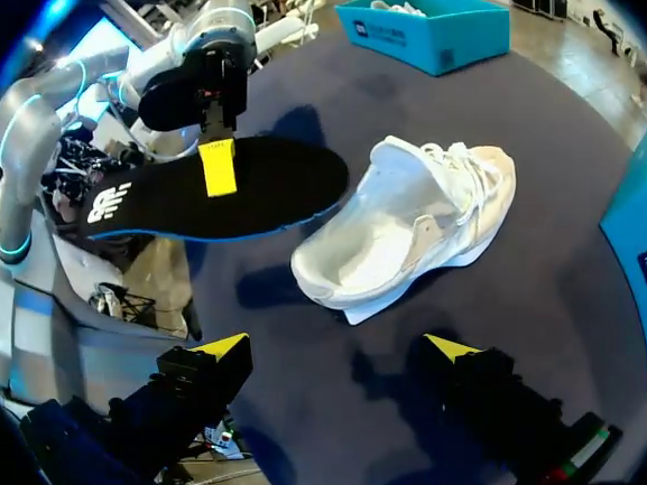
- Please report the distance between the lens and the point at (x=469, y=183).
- Approx. 7.1 in
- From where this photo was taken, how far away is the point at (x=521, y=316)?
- Approx. 7.5 in
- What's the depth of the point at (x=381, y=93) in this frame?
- Approx. 15.3 in
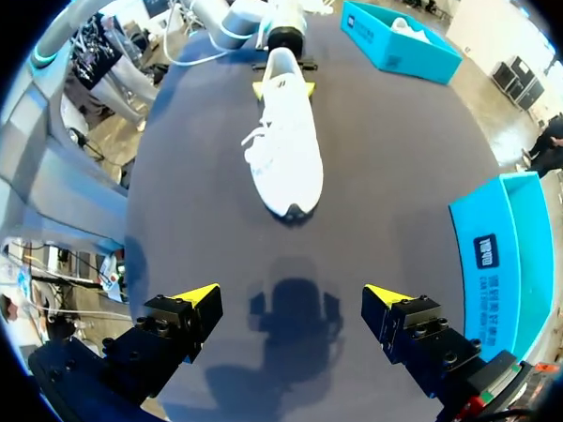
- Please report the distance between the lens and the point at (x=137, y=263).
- Approx. 11.5 in
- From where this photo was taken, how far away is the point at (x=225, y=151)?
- Approx. 13.4 in
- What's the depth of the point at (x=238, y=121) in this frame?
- Approx. 14.2 in
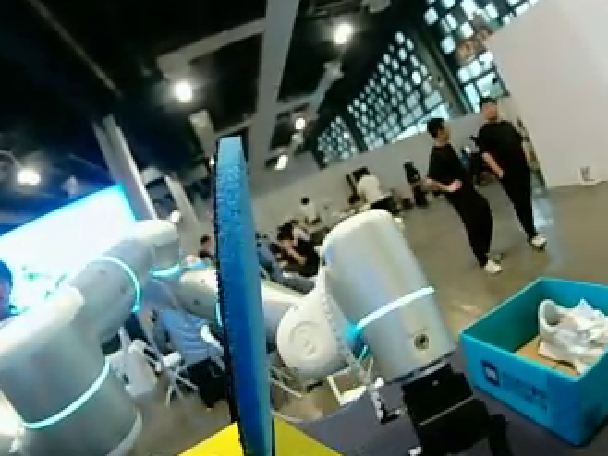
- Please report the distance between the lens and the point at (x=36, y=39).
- Approx. 139.1 in
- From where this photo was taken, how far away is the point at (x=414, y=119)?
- Approx. 282.9 in
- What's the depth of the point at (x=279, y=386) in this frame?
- Approx. 113.2 in
